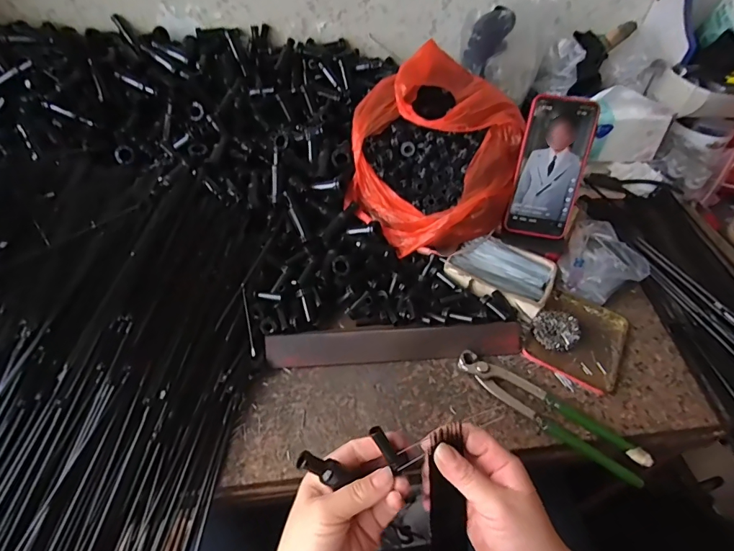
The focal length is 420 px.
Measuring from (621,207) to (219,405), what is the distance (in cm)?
64.8

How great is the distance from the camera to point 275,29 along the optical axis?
2.290ft

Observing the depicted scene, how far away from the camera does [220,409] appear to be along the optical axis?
40.8cm

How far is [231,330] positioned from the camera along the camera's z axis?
439 mm

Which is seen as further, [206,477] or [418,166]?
[418,166]

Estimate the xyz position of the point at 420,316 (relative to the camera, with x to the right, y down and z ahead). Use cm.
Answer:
(6.3, 4.9, 49.0)

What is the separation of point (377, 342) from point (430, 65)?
367 millimetres

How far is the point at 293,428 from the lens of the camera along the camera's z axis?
1.363ft

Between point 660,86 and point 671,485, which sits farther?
point 671,485

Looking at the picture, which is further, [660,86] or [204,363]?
[660,86]

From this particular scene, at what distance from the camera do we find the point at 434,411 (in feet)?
1.413

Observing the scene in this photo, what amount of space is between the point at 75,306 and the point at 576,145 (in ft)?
1.895

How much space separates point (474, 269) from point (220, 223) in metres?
0.320

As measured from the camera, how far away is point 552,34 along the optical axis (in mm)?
664

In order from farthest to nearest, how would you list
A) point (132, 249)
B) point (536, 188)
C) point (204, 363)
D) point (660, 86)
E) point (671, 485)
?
point (671, 485) → point (660, 86) → point (536, 188) → point (132, 249) → point (204, 363)

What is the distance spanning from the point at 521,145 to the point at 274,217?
1.055 ft

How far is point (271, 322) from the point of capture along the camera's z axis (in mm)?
456

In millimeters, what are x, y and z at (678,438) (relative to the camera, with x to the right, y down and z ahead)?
(340, 179, 449)

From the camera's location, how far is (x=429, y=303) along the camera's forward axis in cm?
50.8

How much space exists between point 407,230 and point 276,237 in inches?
6.34

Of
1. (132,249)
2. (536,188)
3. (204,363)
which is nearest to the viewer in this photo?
(204,363)

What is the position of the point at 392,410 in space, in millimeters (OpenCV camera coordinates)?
(26, 141, 433)

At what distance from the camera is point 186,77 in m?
0.638
